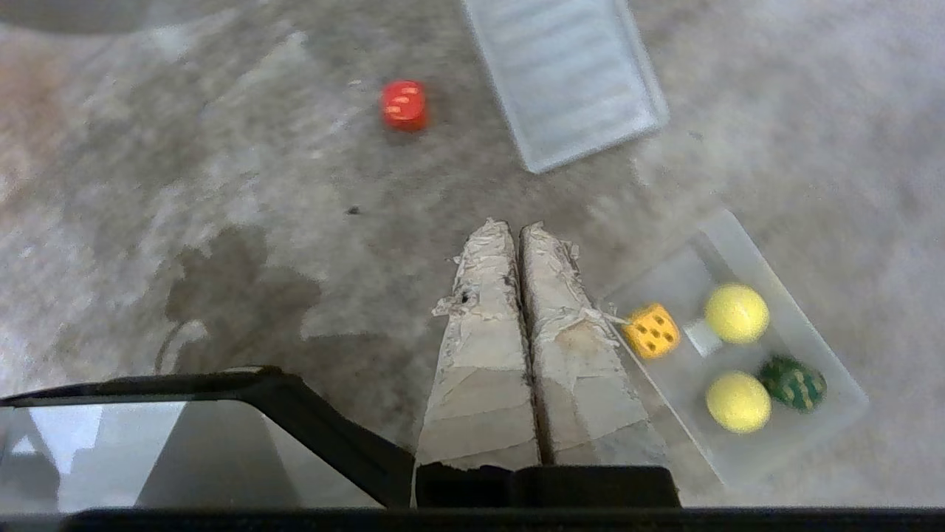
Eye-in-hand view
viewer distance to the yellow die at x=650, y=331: 54 cm
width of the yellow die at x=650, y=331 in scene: 5 cm
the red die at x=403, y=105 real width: 5 cm
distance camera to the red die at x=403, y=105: 56 cm
